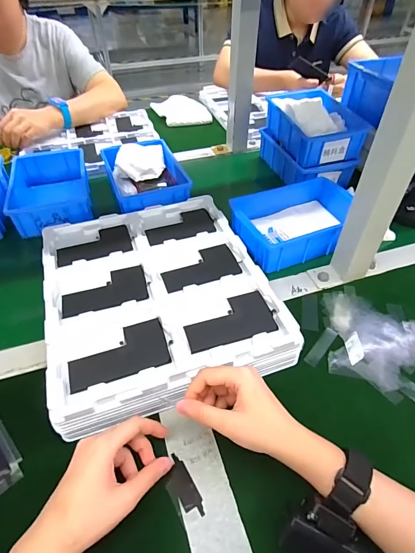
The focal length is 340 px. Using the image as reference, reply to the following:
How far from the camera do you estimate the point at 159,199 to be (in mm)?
595

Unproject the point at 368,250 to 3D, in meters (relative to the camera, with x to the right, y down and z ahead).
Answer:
(0.221, -0.036, 0.472)

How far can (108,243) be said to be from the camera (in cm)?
51.3

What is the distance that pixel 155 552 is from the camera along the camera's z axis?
294mm

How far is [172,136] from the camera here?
85.4 cm

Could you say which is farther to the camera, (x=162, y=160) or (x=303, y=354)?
(x=162, y=160)

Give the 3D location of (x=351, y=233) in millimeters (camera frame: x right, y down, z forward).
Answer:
(197, -59, 468)

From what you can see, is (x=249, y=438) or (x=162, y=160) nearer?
(x=249, y=438)

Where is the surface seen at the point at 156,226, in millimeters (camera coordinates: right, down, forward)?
(-81, -78, 541)

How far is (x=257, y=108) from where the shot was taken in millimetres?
957

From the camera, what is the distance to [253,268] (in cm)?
46.4

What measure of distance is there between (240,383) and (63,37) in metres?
1.036

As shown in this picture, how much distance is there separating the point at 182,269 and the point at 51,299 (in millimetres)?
170

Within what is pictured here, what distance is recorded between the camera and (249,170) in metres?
0.801

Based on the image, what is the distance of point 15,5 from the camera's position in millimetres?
800

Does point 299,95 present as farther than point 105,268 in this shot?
Yes

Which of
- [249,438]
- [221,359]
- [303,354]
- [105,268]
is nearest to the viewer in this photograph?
[249,438]

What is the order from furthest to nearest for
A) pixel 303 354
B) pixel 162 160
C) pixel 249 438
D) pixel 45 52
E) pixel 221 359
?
1. pixel 45 52
2. pixel 162 160
3. pixel 303 354
4. pixel 221 359
5. pixel 249 438

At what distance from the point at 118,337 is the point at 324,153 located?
19.39 inches

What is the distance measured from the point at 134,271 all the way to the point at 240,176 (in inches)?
17.09

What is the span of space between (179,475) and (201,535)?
2.06 inches

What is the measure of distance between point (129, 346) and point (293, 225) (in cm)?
35.1

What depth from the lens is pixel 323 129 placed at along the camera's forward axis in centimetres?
65.5
